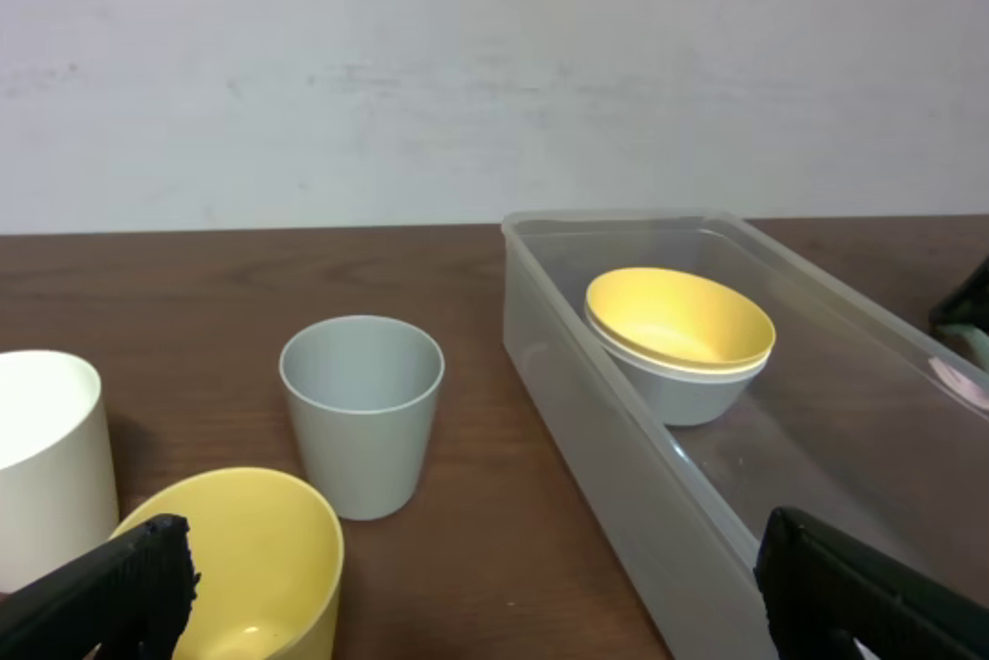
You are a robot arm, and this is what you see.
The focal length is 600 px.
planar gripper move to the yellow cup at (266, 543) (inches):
left by 3 and down by 4
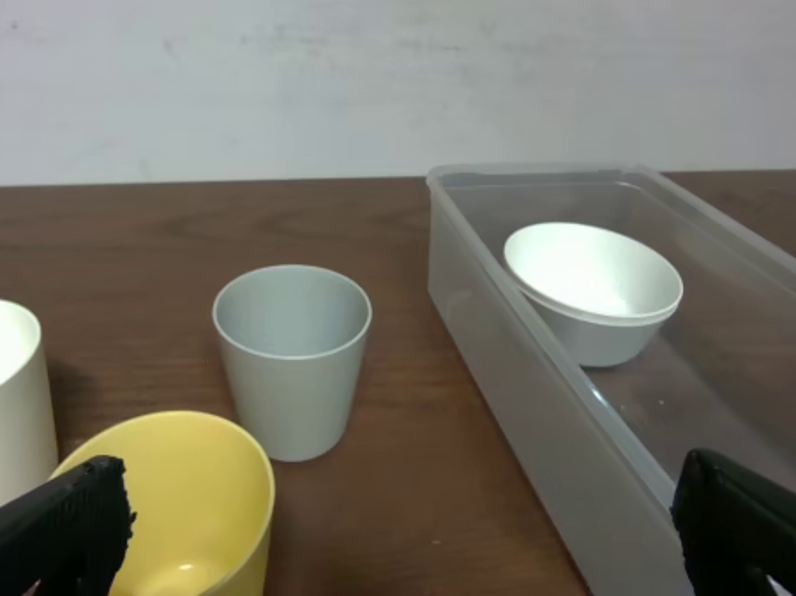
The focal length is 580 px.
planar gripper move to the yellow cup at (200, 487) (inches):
left by 3 and down by 4
